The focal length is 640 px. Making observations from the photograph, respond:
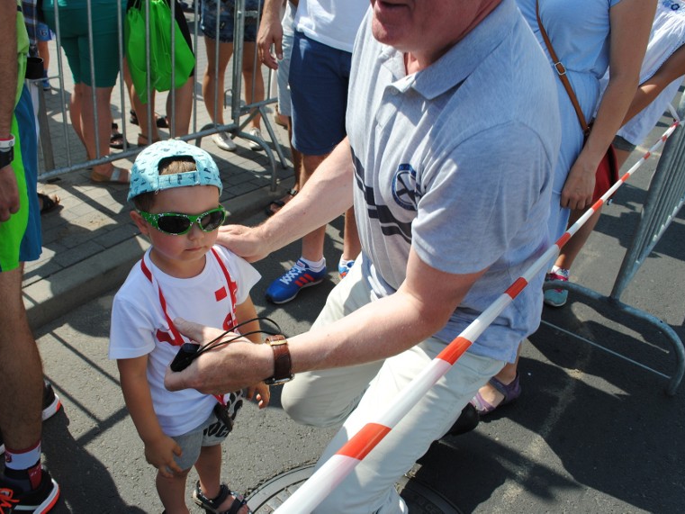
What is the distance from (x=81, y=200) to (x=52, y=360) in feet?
5.49

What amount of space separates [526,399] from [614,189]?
118cm

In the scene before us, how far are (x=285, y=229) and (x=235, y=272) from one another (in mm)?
277

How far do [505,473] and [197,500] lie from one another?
1.39 m

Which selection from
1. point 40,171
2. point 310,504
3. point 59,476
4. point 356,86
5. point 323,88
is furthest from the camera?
point 40,171

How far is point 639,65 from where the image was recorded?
2662mm

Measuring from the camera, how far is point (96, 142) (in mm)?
4564

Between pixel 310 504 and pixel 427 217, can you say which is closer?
pixel 310 504

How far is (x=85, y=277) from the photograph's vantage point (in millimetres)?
3661

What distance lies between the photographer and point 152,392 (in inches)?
79.4

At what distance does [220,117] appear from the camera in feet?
18.7

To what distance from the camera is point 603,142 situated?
2707mm

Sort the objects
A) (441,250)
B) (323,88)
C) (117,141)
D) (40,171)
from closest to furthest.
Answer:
(441,250) → (323,88) → (40,171) → (117,141)

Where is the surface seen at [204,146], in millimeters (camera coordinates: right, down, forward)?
(-1285, -1033, 5910)

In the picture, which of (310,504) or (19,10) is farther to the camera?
(19,10)

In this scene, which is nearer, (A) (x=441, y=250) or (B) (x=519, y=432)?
(A) (x=441, y=250)

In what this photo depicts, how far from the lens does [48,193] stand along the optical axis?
14.7 ft

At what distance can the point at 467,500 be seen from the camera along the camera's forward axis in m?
2.75

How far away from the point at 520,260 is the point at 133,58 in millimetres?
3566

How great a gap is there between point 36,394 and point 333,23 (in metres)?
2.56

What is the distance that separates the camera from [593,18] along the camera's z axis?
2.58 metres

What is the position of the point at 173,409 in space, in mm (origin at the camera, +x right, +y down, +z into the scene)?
(-538, 484, 2012)

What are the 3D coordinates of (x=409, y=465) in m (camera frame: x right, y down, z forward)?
(0.21, 0.66, 2.01)
